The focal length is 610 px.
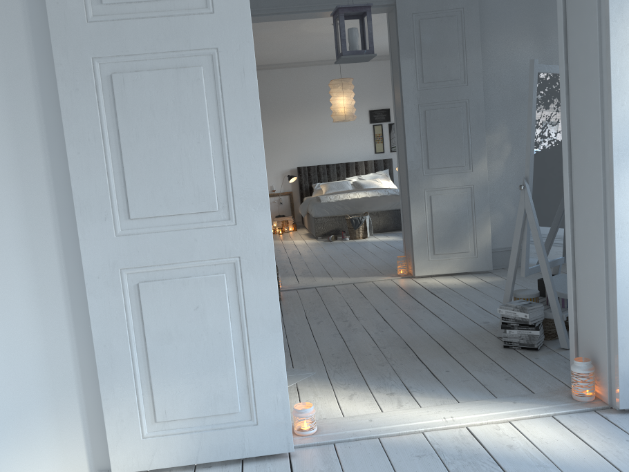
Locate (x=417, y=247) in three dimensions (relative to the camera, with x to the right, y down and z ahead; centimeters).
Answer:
(89, 10, 534)

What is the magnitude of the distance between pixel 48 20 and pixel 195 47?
52 cm

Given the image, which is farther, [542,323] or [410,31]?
[410,31]

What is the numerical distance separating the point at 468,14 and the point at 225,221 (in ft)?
12.4

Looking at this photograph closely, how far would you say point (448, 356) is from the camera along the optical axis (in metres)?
3.25

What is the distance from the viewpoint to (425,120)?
17.1 ft

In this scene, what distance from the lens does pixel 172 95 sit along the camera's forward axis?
208 centimetres

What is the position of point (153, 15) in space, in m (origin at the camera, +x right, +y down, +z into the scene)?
(-0.54, -0.74, 2.05)

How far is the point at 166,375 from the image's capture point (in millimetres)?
2180

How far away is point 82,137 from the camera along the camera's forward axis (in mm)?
2063

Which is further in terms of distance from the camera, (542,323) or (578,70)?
(542,323)

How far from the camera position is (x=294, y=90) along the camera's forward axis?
10.7m

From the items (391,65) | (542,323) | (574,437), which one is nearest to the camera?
(574,437)

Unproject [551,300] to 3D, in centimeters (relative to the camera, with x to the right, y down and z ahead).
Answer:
(124, 34, 321)

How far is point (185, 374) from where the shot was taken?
86.0 inches

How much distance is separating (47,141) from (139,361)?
836 millimetres

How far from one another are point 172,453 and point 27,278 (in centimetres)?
82

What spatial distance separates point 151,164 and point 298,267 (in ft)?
14.6

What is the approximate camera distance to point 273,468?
220 cm

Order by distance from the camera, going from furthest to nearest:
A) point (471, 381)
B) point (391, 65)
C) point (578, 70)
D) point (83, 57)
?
1. point (391, 65)
2. point (471, 381)
3. point (578, 70)
4. point (83, 57)

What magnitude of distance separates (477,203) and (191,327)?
3.64m

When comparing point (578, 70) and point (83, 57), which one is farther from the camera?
point (578, 70)

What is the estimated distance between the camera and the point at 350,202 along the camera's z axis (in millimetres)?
8745
